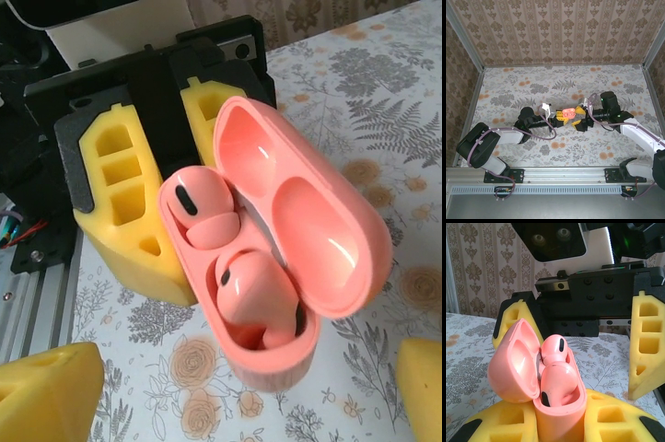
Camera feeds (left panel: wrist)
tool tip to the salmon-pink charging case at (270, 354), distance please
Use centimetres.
2.6cm.

